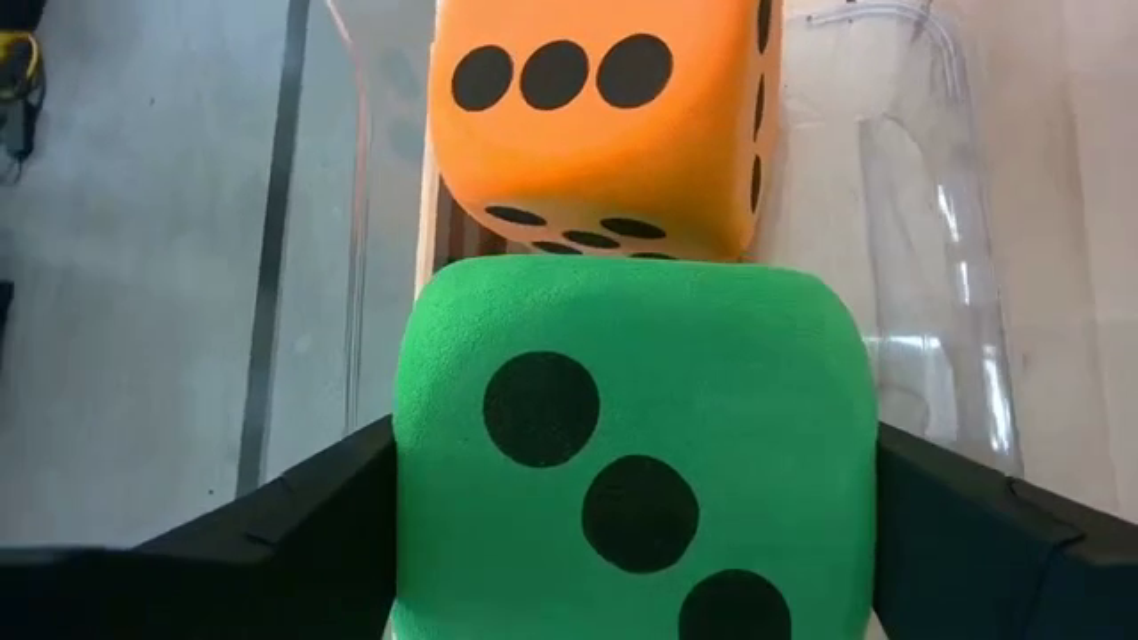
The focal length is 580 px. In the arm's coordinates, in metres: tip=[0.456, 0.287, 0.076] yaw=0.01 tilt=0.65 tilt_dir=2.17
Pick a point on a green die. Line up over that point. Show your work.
Green die: pixel (633, 464)
Spot straight below the gripper: (627, 425)
Offset right in the picture ≈ 0.009 m
Offset up in the picture ≈ -0.006 m
Picture right, in the arm's axes = (cos(yaw), sin(yaw)) = (cos(0.01), sin(0.01)) = (1.000, 0.010)
Picture up, in the arm's axes = (-sin(yaw), cos(yaw)) = (-0.010, 1.000)
Move = offset right * picture right + offset up * picture up = 0.009 * (1.000, 0.010) + (-0.006) * (-0.010, 1.000) = (0.009, -0.006) m
Goal = tip + move = (0.456, 0.287) + (0.009, -0.006) = (0.465, 0.281) m
Length of the move = sqrt(0.009^2 + (-0.006)^2) = 0.011 m
Lined up before moving (within 0.02 m)? 0.011 < 0.02, so yes
